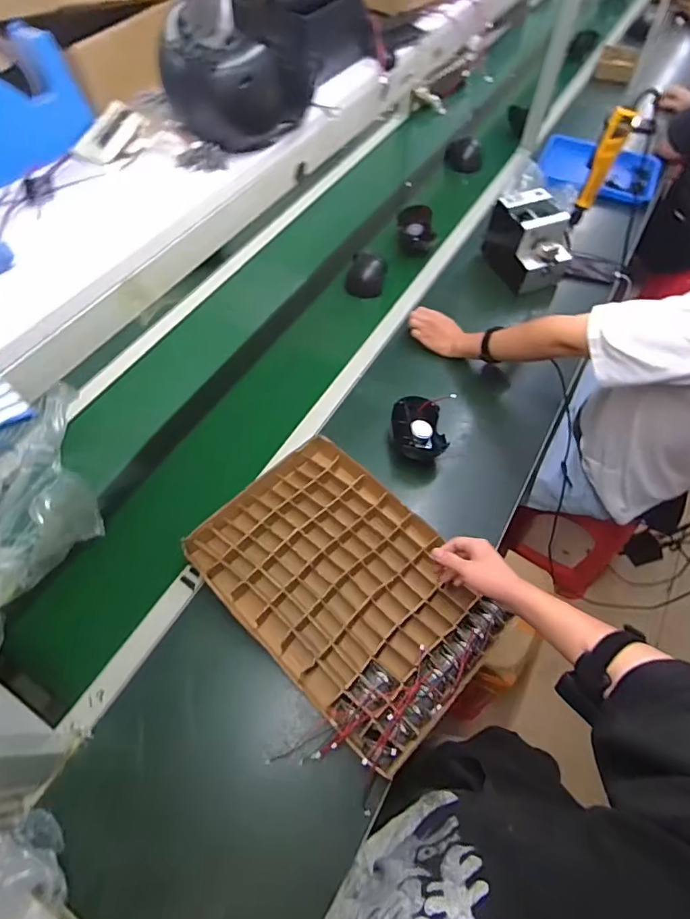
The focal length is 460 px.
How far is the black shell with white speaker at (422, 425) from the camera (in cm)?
87.5
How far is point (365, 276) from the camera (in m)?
1.11
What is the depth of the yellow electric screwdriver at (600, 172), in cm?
92.7
